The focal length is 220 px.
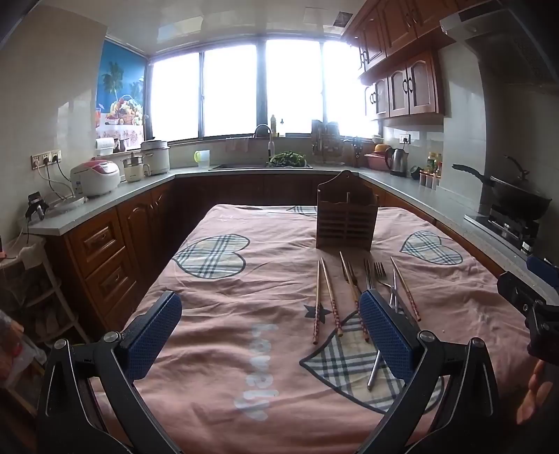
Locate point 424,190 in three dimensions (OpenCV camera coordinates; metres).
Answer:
(0.886, -0.224, 0.985)

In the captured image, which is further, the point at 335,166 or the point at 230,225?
the point at 335,166

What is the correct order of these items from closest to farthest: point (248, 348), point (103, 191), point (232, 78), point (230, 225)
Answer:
point (248, 348), point (230, 225), point (103, 191), point (232, 78)

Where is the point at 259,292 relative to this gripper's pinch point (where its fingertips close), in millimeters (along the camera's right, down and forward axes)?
(-15, 73, 224)

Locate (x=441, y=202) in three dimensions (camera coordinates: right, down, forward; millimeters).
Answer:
(799, -127, 759)

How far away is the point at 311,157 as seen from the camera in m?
1.940

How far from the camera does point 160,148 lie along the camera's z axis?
5.085 ft

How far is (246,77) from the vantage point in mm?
1880

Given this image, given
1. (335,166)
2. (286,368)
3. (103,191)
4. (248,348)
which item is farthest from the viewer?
(335,166)

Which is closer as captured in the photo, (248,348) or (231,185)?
(248,348)

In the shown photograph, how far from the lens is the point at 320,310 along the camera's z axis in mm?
315

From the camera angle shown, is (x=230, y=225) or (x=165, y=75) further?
(x=165, y=75)

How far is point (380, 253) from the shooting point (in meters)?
0.479

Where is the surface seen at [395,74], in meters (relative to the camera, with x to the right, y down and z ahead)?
(0.931, -1.139, 1.077)

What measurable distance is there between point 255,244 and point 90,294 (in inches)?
32.82

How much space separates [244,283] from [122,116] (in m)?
2.214

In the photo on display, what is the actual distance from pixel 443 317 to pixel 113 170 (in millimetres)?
1550

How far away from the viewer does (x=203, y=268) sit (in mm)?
423

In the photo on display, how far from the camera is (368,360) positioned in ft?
0.720

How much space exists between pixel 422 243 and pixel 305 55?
229.6 centimetres

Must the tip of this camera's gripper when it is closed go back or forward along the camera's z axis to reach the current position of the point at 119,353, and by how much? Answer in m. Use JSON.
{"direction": "back", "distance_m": 0.076}

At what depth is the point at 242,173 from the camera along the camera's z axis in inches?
60.15

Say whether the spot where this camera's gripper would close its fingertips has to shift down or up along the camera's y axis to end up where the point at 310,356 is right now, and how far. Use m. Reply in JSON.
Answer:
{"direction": "down", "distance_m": 0.126}

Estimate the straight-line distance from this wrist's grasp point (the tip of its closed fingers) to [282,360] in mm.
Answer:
164

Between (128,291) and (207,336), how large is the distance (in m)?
1.035

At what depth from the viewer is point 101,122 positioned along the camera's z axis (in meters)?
1.283

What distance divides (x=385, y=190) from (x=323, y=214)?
2.665 feet
